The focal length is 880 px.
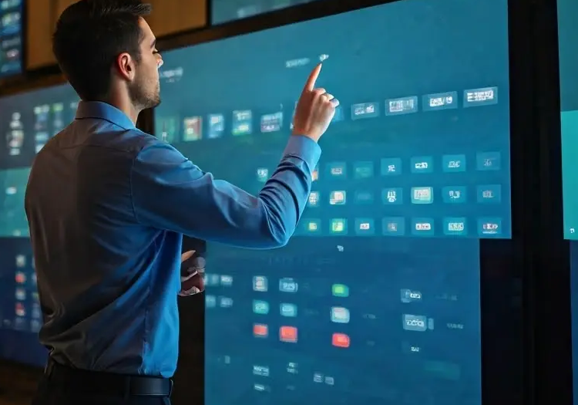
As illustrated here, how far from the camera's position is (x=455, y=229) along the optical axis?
1.97 m

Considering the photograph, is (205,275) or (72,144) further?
(205,275)

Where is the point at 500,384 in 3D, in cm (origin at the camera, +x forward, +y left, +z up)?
(191, -45, -39)

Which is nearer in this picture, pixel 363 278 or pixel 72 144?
pixel 72 144

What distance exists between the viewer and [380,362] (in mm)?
2132

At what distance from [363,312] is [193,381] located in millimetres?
700

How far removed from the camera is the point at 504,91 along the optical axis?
189 centimetres

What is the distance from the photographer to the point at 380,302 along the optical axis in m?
2.13

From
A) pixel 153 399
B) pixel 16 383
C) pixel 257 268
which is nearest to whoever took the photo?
pixel 153 399

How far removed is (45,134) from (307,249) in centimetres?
155

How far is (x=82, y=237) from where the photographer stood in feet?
4.96

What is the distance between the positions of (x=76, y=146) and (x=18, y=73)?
96.4 inches

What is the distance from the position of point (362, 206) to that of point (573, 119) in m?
0.58

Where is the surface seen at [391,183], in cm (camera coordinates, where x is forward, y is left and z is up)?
(211, -24, 4)

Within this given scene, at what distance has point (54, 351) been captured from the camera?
157 cm

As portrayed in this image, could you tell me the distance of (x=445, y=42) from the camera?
2006mm

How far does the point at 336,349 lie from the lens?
2224 mm

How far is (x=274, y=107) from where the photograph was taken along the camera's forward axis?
2360mm

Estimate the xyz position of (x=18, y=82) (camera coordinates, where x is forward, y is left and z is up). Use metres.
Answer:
(3.65, 1.13, 0.50)

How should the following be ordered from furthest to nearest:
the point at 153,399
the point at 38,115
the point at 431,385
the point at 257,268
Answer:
1. the point at 38,115
2. the point at 257,268
3. the point at 431,385
4. the point at 153,399

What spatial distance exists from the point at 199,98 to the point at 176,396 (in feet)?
2.94

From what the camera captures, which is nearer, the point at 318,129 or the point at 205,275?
the point at 318,129

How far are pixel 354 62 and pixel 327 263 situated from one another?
51cm
